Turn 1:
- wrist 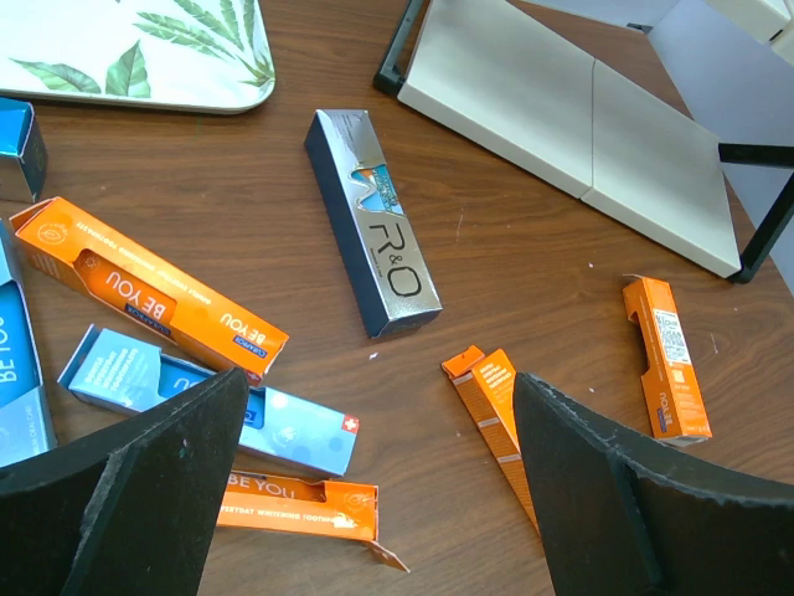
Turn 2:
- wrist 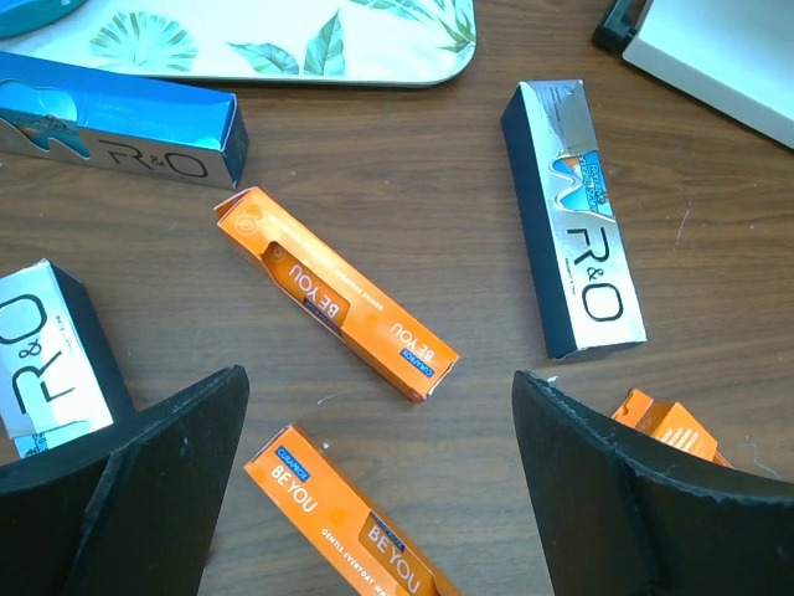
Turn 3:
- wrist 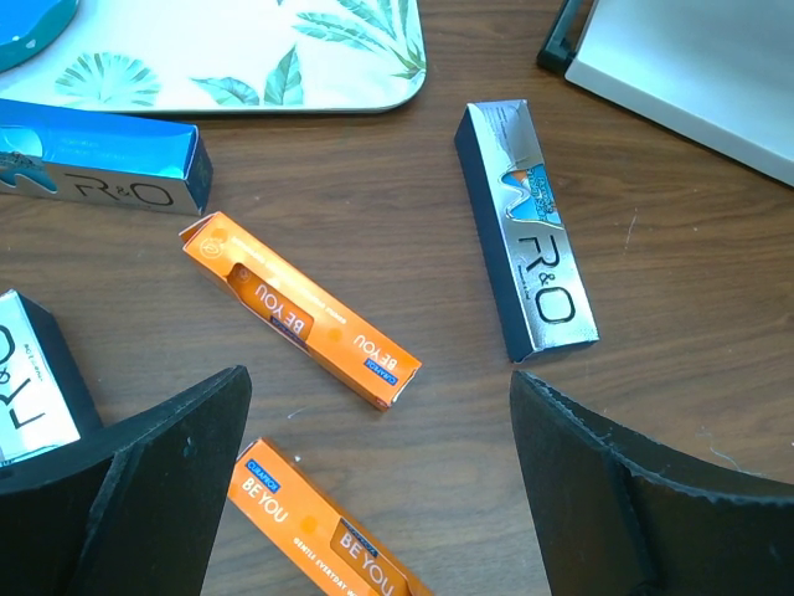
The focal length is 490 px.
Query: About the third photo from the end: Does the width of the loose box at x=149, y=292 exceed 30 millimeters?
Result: Yes
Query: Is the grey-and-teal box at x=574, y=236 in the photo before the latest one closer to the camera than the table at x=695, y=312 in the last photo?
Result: Yes
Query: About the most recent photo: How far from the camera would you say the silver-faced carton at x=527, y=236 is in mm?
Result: Approx. 323 millimeters
